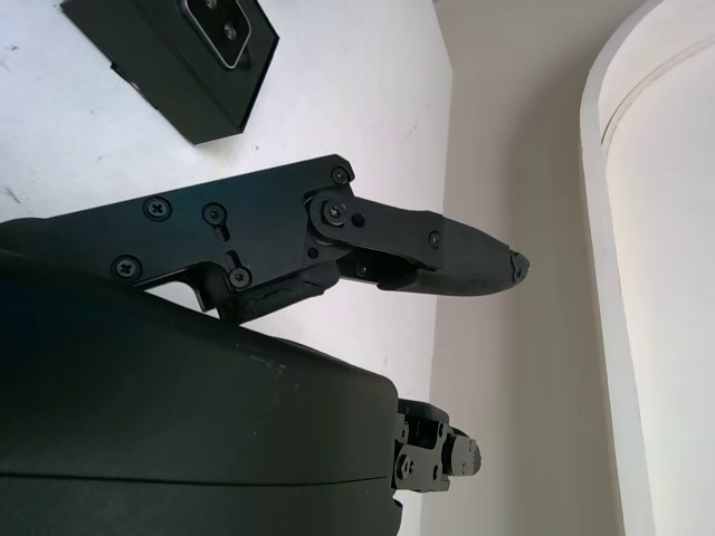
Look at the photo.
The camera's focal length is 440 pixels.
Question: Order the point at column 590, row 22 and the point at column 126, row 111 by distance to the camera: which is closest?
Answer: point at column 126, row 111

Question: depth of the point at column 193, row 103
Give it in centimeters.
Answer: 22.6

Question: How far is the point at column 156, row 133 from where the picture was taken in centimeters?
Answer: 23.6

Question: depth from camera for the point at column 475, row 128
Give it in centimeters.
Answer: 85.4

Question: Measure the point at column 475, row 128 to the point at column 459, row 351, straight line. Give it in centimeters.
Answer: 44.7

